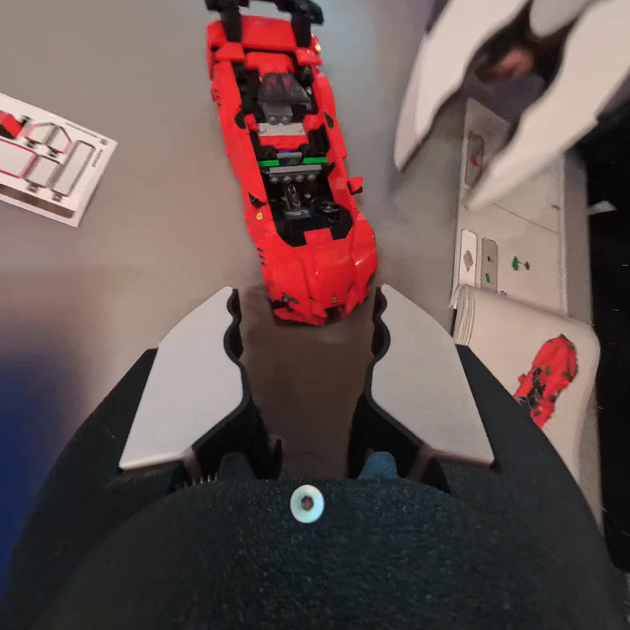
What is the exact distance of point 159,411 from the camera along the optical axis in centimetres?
7.1

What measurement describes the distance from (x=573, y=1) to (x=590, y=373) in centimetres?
23.5

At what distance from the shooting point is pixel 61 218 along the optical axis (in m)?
0.135

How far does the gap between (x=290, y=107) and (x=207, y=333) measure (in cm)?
14.4

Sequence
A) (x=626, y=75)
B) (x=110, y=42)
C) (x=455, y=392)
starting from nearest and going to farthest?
(x=455, y=392), (x=626, y=75), (x=110, y=42)

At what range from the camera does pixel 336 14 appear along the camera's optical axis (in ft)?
0.693

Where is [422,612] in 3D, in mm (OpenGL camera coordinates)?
(15, -40, -40)

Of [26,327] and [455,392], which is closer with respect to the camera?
[455,392]

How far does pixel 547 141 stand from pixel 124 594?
196mm

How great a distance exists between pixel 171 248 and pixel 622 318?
37.8 centimetres

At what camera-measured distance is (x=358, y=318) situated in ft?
0.615

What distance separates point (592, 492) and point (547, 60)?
0.310 m

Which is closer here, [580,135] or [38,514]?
[38,514]

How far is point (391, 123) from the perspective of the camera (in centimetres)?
21.8

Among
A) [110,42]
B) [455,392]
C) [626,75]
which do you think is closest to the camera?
[455,392]

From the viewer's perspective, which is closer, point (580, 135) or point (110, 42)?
point (580, 135)

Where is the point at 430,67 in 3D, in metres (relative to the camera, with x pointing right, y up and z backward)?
(0.054, 0.117, -0.131)

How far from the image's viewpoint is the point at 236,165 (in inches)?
6.03

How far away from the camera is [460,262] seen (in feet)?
0.729

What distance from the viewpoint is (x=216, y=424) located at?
0.068 metres

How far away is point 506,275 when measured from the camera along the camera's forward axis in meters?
0.238

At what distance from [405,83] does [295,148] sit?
14.0 cm

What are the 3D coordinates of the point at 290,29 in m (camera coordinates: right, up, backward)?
(-0.014, 0.163, -0.156)
